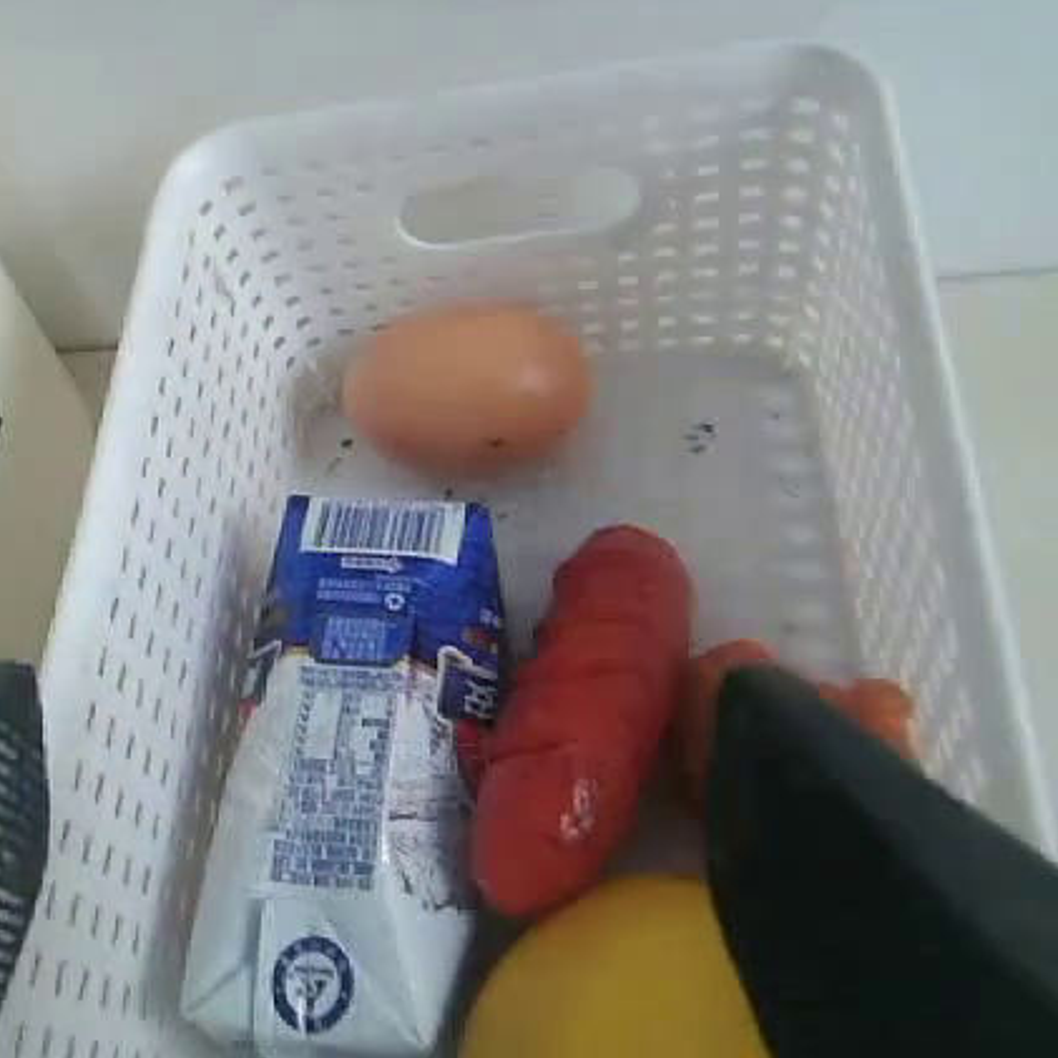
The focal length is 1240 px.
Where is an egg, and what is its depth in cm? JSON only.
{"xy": [466, 383], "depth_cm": 27.9}
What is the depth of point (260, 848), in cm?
21.9
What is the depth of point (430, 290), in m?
0.298
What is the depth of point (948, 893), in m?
0.078
